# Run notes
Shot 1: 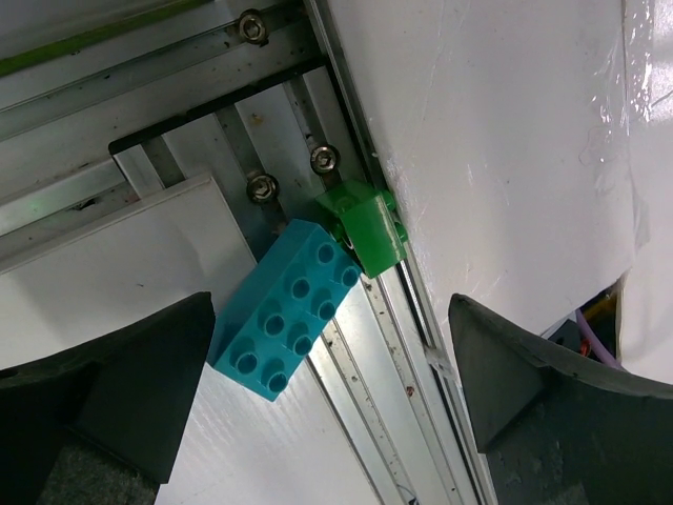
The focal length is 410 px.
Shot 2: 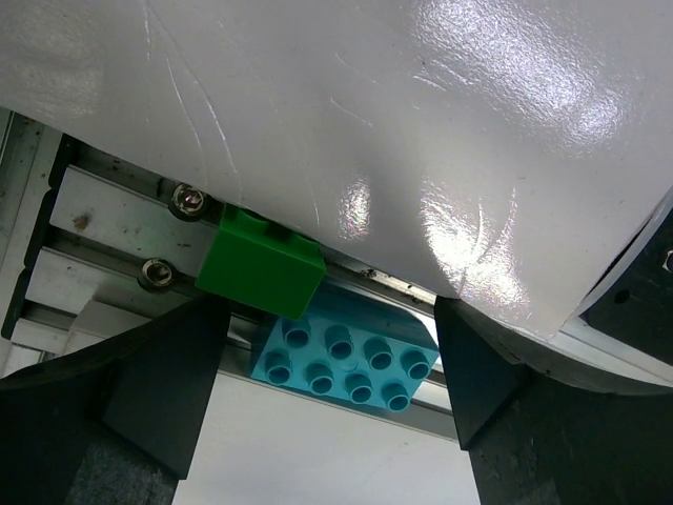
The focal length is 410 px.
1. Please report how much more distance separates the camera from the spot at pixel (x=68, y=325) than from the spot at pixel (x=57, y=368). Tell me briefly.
By about 6.5 centimeters.
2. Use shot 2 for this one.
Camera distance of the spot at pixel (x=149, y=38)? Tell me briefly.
9.0 centimeters from the camera.
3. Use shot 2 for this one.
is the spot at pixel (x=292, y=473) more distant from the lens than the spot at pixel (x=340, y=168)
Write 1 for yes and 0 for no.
1
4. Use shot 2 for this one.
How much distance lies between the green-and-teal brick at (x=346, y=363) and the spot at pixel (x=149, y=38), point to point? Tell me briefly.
11.4 centimeters
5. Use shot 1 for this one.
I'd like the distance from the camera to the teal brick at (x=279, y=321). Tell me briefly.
Somewhere near 15.0 centimeters.
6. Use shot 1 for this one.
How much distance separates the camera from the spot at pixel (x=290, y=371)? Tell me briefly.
Somewhere near 15.7 centimeters.
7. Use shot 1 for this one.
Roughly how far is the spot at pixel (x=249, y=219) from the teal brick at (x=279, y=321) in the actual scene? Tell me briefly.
About 4.9 centimeters apart.
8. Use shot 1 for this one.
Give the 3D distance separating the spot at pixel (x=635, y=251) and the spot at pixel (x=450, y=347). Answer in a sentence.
My estimate is 13.4 centimeters.
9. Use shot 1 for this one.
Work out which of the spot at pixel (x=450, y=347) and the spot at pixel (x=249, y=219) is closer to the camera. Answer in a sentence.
Pretty sure it's the spot at pixel (x=249, y=219).
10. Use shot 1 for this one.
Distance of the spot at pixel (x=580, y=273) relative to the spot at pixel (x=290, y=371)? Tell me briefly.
16.6 centimeters
